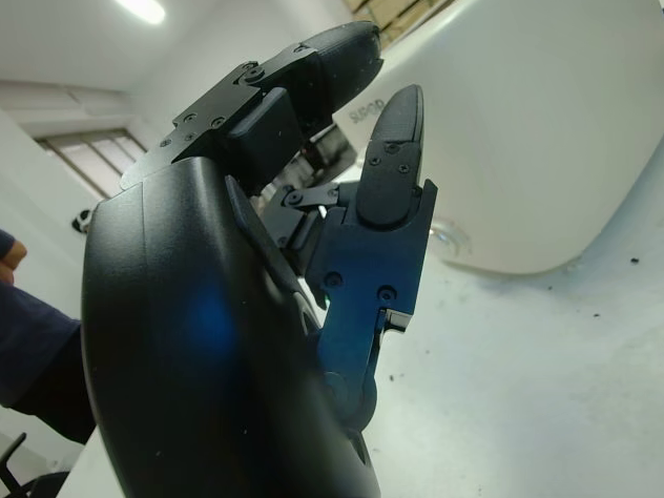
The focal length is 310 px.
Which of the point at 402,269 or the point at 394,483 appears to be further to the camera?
the point at 394,483

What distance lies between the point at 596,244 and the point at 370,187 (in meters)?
0.212

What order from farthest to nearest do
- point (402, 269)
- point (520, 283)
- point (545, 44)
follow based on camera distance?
point (520, 283) → point (545, 44) → point (402, 269)

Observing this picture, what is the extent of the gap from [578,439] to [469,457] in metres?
0.050

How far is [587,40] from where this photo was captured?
6.31 inches

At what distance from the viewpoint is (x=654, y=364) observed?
14.3 cm

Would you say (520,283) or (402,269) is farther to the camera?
(520,283)

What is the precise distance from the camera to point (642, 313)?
16.1 centimetres

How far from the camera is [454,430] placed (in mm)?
177

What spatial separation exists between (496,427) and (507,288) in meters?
0.094

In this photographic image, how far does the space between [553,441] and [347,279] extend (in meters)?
0.155

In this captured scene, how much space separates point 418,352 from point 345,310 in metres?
0.189

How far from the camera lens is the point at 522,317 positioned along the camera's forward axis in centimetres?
20.0

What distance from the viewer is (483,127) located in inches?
6.36

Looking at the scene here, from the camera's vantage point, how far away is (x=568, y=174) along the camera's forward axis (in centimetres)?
18.0

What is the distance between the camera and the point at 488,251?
214mm

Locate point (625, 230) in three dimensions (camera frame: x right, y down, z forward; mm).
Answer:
(185, -12, 198)

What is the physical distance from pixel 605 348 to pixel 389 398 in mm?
125

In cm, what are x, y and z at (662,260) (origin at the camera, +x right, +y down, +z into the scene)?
(18.2, 0.6, 17.2)

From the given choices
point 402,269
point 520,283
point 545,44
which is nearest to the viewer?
point 402,269

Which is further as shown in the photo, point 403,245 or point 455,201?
point 455,201

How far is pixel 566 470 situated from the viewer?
0.450 feet

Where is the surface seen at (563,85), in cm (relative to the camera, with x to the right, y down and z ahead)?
(12.1, -8.5, 16.2)
